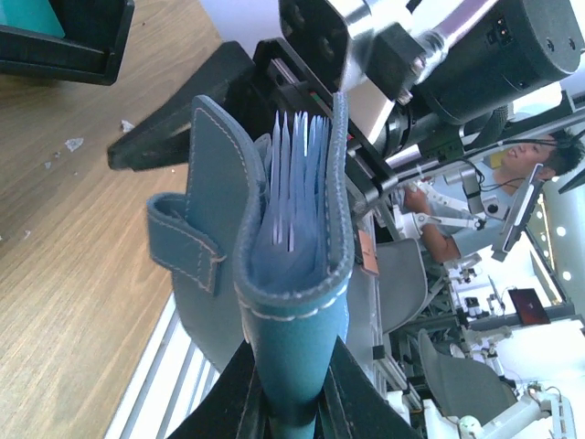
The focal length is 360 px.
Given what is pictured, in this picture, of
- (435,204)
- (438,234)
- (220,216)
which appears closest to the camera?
(220,216)

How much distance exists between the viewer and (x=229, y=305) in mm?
102

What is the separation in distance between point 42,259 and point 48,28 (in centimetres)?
17.7

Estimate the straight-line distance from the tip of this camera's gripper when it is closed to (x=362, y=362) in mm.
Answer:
659

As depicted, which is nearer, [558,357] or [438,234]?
[438,234]

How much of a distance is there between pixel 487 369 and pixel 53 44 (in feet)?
6.513

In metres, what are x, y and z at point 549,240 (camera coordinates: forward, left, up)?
(3.724, -2.714, -0.185)

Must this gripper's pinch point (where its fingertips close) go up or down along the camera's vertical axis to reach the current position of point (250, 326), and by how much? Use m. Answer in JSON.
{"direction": "up", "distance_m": 0.018}

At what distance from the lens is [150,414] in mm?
267

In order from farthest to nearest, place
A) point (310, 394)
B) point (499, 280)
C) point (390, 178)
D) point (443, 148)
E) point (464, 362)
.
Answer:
point (499, 280), point (464, 362), point (443, 148), point (390, 178), point (310, 394)

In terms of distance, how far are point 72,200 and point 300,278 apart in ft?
0.883

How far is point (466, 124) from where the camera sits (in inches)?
9.82

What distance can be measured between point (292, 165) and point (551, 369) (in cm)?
410.2

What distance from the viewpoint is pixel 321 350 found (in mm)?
60

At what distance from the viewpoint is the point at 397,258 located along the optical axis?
3.507 ft

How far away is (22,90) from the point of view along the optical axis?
0.257m

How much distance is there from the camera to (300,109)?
164 millimetres

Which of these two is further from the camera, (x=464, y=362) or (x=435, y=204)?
(x=464, y=362)

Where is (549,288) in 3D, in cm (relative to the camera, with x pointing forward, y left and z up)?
(351.6, -256.3, -64.6)

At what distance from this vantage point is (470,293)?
387.8 centimetres

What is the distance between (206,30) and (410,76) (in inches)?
20.65

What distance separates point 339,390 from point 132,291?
26.5 cm

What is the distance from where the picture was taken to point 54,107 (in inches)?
10.87

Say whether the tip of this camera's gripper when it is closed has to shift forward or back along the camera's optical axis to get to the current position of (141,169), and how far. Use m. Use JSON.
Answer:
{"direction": "forward", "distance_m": 0.075}

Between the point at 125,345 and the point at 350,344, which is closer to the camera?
the point at 125,345

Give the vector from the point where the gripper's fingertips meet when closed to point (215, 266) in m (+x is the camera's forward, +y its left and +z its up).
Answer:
(0.003, 0.021, 0.022)

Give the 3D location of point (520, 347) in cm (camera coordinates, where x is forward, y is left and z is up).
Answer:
(323.9, -209.4, -112.9)
